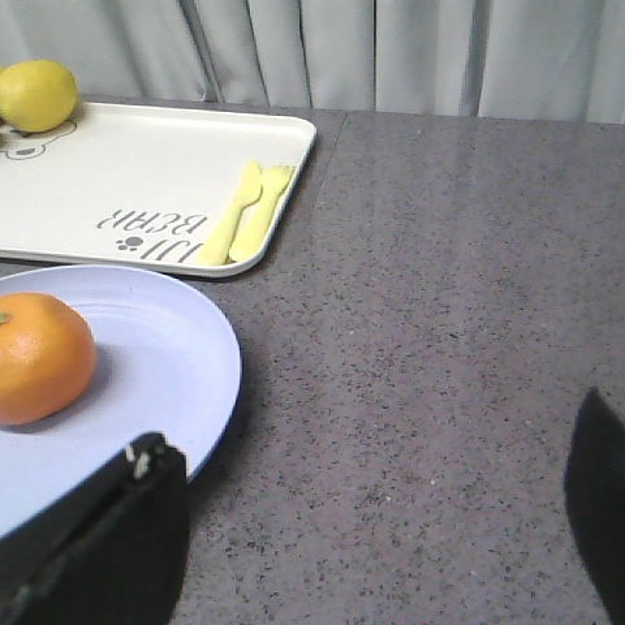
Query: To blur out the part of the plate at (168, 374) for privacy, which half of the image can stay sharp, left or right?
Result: Right
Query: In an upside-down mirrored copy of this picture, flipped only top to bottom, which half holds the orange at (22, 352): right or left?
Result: Left
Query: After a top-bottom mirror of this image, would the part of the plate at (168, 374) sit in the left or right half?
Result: Left
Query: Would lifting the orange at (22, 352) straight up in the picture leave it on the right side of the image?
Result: No
